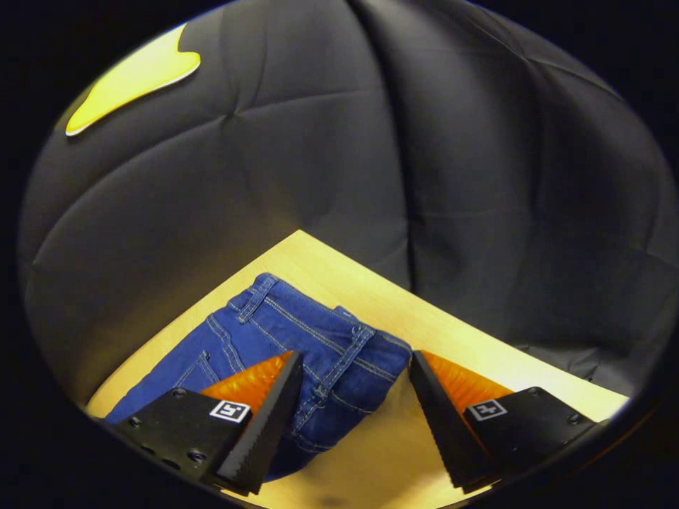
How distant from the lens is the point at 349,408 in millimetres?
116

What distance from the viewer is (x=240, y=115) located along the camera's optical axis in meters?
0.187

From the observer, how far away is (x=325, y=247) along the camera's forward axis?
305 mm

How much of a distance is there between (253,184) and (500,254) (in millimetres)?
507

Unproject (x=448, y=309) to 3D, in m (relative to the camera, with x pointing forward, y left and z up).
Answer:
(0.573, -0.310, -0.176)

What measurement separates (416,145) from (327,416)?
475 millimetres

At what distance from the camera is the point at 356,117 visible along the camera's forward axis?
0.294 meters

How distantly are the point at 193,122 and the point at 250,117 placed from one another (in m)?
0.067

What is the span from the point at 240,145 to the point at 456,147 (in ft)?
1.222

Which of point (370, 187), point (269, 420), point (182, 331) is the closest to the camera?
point (269, 420)

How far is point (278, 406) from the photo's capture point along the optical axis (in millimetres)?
79

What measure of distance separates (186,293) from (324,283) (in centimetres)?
17.9

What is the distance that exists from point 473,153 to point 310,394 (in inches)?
18.67

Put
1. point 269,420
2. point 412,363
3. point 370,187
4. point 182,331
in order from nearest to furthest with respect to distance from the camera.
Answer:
1. point 269,420
2. point 412,363
3. point 182,331
4. point 370,187

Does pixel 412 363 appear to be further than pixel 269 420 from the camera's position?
Yes

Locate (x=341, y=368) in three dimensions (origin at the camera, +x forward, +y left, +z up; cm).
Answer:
(13.3, -0.1, -8.6)

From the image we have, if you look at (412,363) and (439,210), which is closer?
(412,363)

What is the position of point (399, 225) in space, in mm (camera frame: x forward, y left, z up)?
(490, -135, 75)

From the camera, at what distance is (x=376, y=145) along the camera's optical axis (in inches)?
13.76

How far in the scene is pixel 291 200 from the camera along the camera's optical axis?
291 mm

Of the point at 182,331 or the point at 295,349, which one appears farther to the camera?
the point at 182,331

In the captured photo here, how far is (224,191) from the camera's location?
0.725 ft

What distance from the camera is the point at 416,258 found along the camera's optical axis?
540 mm
